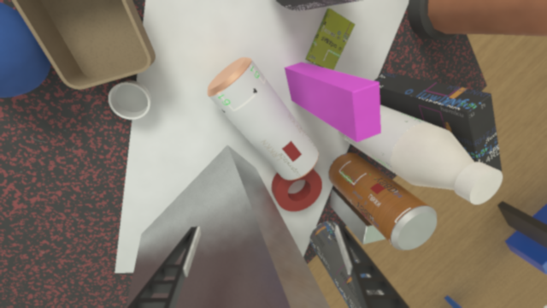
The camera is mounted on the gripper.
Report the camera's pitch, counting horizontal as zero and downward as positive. 60°
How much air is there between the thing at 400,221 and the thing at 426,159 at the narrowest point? 15mm
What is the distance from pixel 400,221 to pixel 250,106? 174mm
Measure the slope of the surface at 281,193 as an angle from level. 0°
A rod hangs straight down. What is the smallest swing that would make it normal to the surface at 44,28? 90°
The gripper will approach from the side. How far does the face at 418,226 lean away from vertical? 90°
